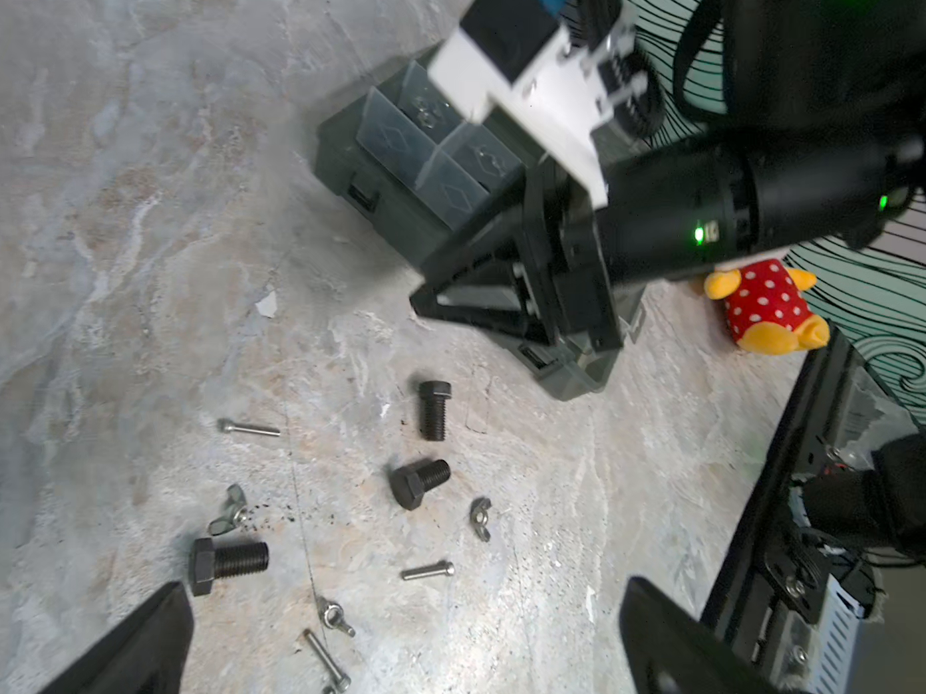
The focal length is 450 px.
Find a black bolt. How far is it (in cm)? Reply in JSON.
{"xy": [241, 559], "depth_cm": 25.2}
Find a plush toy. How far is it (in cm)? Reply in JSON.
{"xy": [773, 326], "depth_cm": 47.2}
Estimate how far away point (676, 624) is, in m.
0.078
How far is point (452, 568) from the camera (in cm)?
30.2
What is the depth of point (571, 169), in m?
0.189
